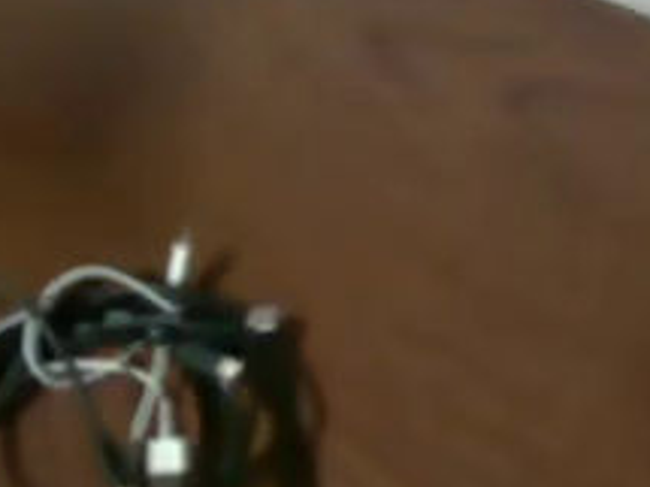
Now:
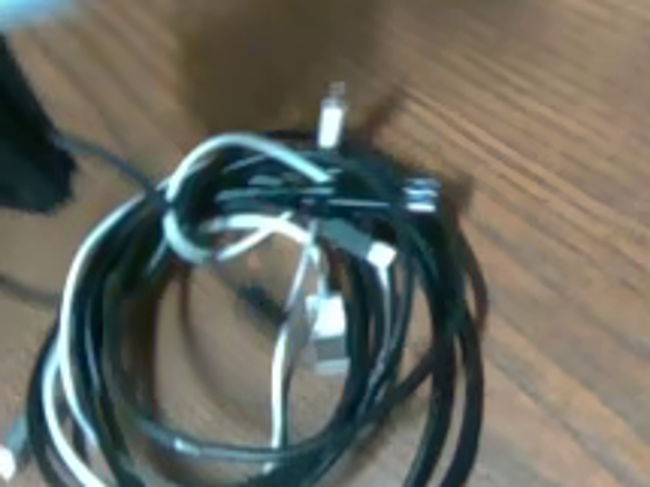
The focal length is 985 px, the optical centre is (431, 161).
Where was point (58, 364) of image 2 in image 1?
out of view
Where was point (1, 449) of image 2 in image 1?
out of view
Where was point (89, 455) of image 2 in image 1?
out of view
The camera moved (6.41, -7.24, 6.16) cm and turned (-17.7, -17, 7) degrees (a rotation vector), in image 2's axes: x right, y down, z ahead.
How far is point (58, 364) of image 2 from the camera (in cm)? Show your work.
Same point in image 1: out of view, so can't triangulate
Estimated depth ≈ 37.8 cm
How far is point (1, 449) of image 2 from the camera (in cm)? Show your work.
Same point in image 1: out of view, so can't triangulate
Estimated depth ≈ 37.9 cm
